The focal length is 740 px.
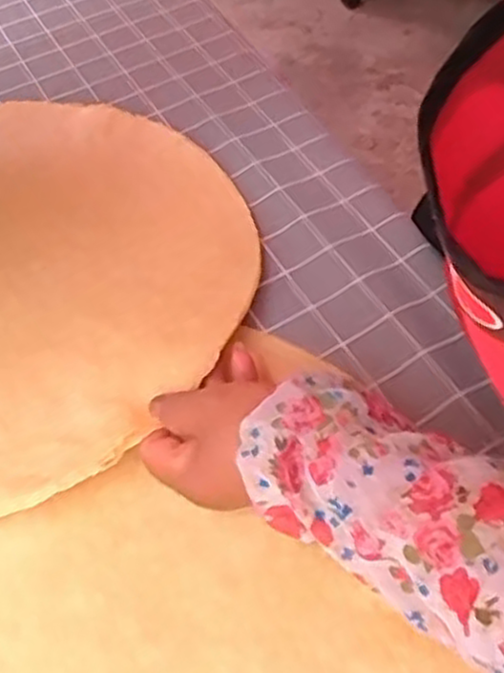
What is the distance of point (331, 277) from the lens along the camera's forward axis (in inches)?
21.26

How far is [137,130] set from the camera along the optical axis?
61.6 centimetres

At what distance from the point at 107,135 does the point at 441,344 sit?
321 millimetres

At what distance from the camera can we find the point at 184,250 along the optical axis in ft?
1.777

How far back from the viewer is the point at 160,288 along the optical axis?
1.699ft

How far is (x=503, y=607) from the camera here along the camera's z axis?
0.996 ft

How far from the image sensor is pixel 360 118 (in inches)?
66.96

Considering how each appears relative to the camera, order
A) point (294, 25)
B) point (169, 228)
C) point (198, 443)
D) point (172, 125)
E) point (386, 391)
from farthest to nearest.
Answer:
point (294, 25)
point (172, 125)
point (169, 228)
point (386, 391)
point (198, 443)

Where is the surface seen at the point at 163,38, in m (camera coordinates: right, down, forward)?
(-0.087, -0.294, 0.693)

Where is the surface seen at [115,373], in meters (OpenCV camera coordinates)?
(-0.087, 0.021, 0.472)

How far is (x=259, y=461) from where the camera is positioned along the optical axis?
1.222 feet

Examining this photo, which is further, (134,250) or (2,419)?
(134,250)

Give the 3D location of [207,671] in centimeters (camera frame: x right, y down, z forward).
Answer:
(-2.4, 16.4, 40.6)

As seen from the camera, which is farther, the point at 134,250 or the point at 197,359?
the point at 134,250

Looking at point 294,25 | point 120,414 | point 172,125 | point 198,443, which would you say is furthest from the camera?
point 294,25

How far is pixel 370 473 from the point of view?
1.149ft

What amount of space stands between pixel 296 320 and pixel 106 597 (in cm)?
21.1

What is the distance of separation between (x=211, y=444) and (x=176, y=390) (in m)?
0.067

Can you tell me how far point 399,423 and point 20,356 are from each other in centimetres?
24.9

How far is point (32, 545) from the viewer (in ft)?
1.412

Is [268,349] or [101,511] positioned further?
[268,349]

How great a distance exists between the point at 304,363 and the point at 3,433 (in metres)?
0.197

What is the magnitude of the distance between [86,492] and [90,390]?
0.198 feet
